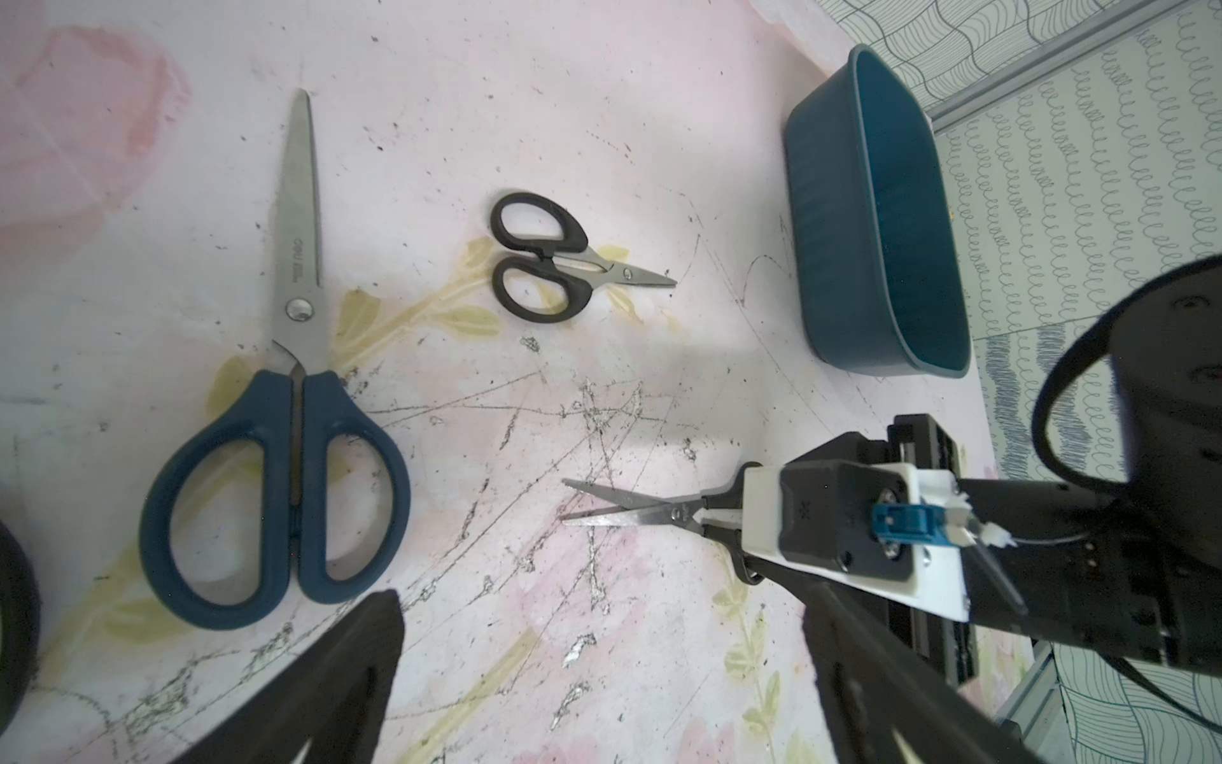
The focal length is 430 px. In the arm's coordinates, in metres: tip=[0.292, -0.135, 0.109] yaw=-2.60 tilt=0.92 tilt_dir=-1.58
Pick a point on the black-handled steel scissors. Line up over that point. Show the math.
Black-handled steel scissors: pixel (579, 282)
Spot straight below the gripper: (471, 565)
Offset right in the image: about 0.042 m
Offset up in the image: about 0.122 m
Image right, in the arm's axes = (cos(yaw), sin(yaw)) = (cos(-2.60), sin(-2.60)) = (-0.857, -0.516)
Image up, in the arm's axes = (-sin(yaw), cos(yaw)) = (0.516, -0.857)
Move = offset right * image right + offset up * image up = 0.042 * (-0.857, -0.516) + 0.122 * (0.516, -0.857) = (0.027, -0.126) m
Target = tip + move = (0.292, -0.135) + (0.027, -0.126) = (0.319, -0.261) m
Distance to move = sqrt(0.027^2 + (-0.126)^2) = 0.129 m
Lined up before the move (within 0.02 m)? 0.129 >= 0.02, so no
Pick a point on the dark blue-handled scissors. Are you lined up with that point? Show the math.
Dark blue-handled scissors: pixel (261, 417)
Spot straight below the gripper: (471, 565)
Offset right in the image: about -0.073 m
Offset up in the image: about 0.046 m
Image right, in the arm's axes = (cos(yaw), sin(yaw)) = (cos(-2.60), sin(-2.60)) = (-0.857, -0.516)
Image up, in the arm's axes = (-sin(yaw), cos(yaw)) = (0.516, -0.857)
Move = offset right * image right + offset up * image up = -0.073 * (-0.857, -0.516) + 0.046 * (0.516, -0.857) = (0.086, -0.002) m
Target = tip + move = (0.292, -0.135) + (0.086, -0.002) = (0.378, -0.137) m
Distance to move = sqrt(0.086^2 + (-0.002)^2) = 0.086 m
Lined up (within 0.02 m)? 0.086 >= 0.02, so no
